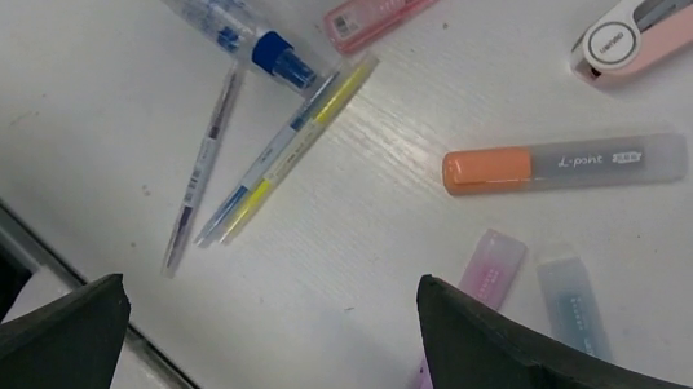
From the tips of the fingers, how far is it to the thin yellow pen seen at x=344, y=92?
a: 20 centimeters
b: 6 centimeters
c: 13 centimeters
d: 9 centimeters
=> a
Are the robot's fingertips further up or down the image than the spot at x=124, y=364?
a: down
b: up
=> b
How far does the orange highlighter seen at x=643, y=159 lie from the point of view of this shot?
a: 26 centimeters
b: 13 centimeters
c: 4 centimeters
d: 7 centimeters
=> a
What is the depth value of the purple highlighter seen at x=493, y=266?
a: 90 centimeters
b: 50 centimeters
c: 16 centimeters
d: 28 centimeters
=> d
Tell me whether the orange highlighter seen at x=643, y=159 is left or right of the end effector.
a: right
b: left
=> a
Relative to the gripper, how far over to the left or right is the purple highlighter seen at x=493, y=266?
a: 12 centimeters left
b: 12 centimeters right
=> b
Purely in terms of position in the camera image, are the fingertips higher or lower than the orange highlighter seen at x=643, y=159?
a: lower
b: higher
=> a
